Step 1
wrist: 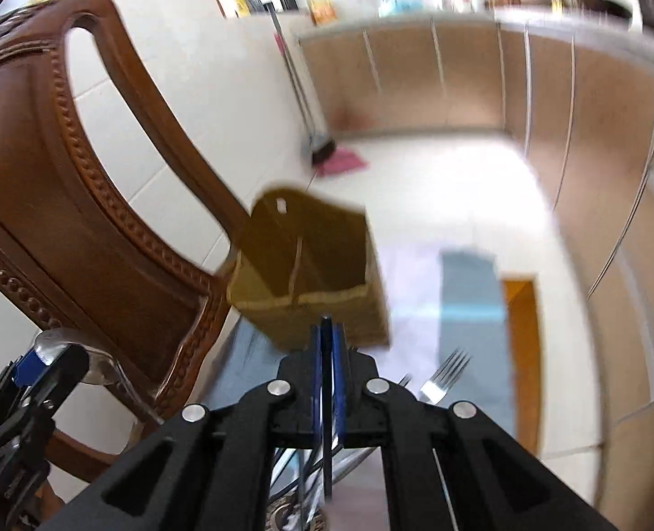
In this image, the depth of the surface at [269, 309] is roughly 254 mm.
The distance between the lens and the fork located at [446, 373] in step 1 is 264 mm.
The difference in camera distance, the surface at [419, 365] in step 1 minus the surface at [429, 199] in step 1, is -832 mm.
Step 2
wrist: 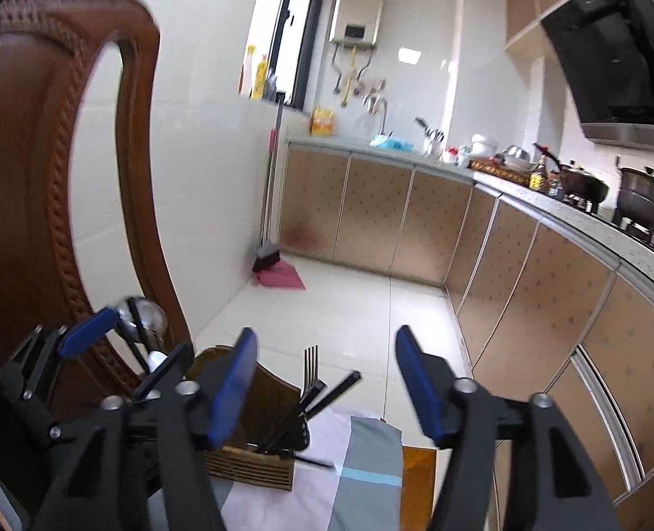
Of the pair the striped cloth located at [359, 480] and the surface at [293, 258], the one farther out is the surface at [293, 258].
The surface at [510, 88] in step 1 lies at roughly 996 mm from the camera.
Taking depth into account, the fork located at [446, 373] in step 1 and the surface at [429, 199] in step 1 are 989 mm apart.
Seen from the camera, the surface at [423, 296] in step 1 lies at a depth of 337 mm.
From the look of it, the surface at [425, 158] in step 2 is 1416 mm from the camera.
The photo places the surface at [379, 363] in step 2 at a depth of 1081 mm.
